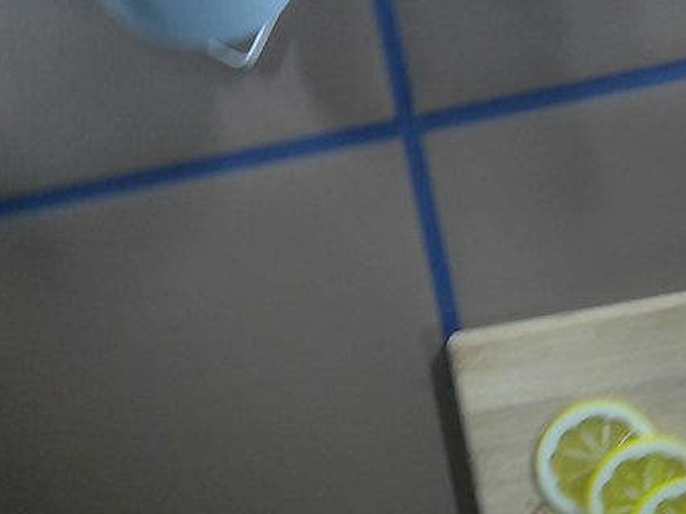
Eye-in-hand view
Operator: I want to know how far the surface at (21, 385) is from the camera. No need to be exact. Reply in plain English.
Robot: About 380 millimeters.
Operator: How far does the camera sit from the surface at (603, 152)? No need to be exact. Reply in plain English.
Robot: It's roughly 354 millimeters from the lens.
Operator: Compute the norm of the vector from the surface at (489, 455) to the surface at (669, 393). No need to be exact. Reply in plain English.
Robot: Somewhere around 90 millimeters.
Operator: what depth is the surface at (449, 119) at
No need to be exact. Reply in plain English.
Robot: Looks like 358 millimeters.
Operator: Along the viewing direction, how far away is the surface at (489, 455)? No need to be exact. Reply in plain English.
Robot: Around 354 millimeters.
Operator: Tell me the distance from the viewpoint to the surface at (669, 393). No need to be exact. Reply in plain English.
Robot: Depth: 346 millimeters.
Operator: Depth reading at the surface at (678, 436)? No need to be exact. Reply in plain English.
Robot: The camera is 346 millimeters from the surface at (678, 436).
